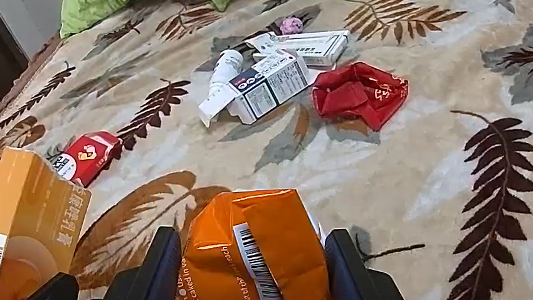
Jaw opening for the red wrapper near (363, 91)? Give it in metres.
0.049 meters.

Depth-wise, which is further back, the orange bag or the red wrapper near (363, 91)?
The red wrapper.

